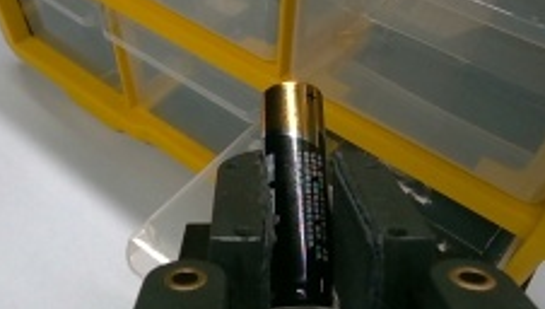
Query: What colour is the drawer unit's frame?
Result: Yellow.
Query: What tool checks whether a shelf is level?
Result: A spirit level.
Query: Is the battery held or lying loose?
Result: Held between the gripper fingers.
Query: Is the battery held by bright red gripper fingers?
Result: No, the fingers are dark.
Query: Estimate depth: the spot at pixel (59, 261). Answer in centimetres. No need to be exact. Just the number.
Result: 30
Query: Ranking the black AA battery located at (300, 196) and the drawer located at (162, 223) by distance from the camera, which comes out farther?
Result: drawer
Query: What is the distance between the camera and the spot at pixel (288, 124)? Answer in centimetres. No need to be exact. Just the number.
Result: 9
